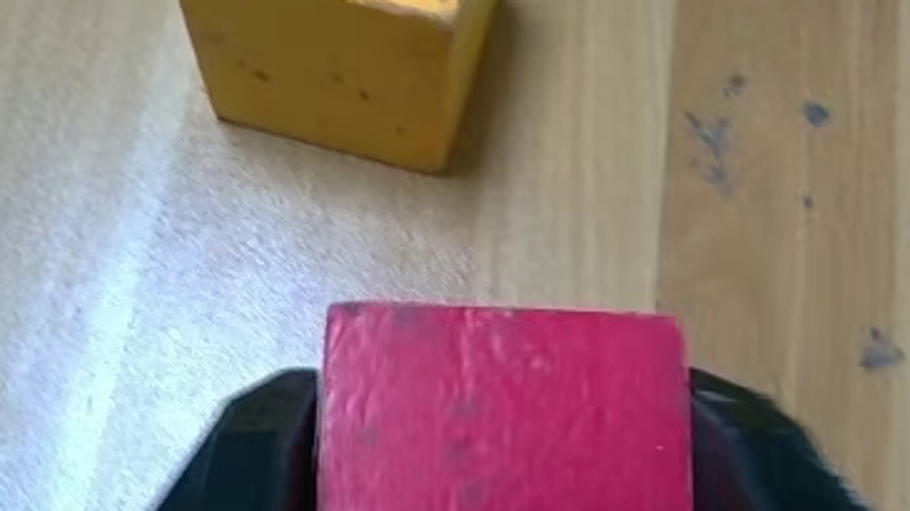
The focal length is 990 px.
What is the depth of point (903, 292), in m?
0.152
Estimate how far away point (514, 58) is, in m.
0.166
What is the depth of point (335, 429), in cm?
10.5
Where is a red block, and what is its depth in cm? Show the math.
Position in the image: (504, 447)
Edge pixels: (321, 494), (692, 500)
Span in pixels = √((692 - 321)² + (500 - 494)²) = 371 px
Actual span ≈ 3.9 cm
Depth = focal length × actual span / span in pixels = 990 × 3.9 / 371 = 10.4 cm
